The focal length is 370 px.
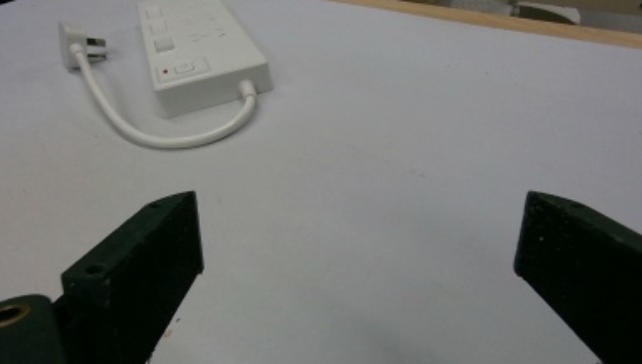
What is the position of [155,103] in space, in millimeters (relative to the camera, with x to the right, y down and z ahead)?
(-133, -63, 292)

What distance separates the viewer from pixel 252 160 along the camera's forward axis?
0.764ft

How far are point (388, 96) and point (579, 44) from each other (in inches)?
7.78

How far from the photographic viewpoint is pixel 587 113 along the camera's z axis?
24.8 cm

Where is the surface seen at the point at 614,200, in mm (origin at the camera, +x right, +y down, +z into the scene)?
(156, 10, 190)

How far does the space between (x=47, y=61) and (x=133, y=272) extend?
1.330 ft

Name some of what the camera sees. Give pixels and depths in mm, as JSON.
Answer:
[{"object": "strip", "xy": [200, 49], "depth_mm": 300}]

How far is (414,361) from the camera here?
13.9 cm

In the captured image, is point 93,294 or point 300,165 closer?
point 93,294

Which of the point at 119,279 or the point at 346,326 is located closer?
the point at 119,279

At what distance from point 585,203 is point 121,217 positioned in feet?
0.83

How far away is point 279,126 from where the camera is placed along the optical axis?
0.26 meters

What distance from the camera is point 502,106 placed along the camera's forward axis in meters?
0.26

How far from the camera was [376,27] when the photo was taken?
1.233ft

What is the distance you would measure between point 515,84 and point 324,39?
0.595 feet

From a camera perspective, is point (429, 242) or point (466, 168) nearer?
point (429, 242)

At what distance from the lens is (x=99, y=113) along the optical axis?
11.27 inches

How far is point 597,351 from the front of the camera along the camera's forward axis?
74 millimetres
